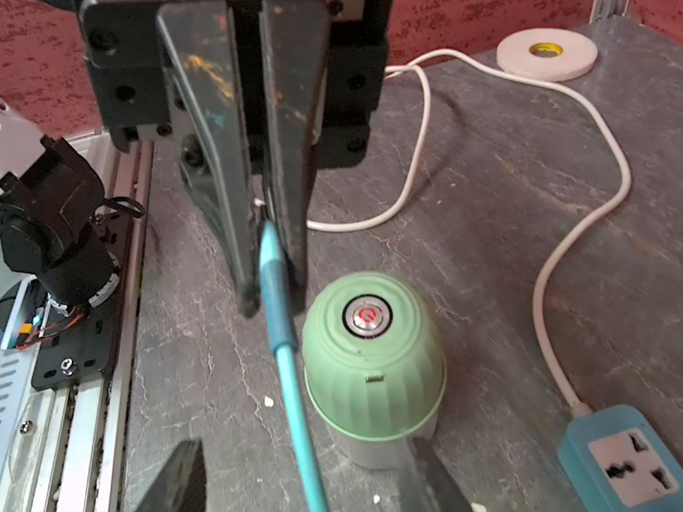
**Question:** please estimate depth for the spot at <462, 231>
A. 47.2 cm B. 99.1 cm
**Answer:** A. 47.2 cm

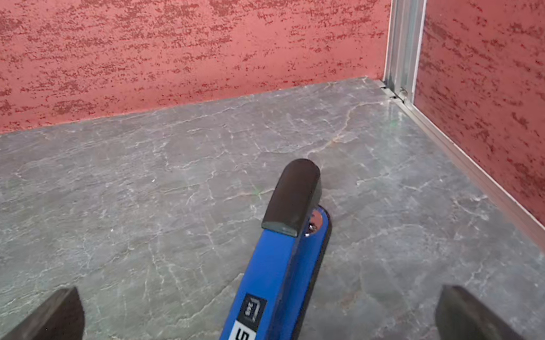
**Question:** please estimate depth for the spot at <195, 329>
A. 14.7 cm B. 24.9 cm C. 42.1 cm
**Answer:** B. 24.9 cm

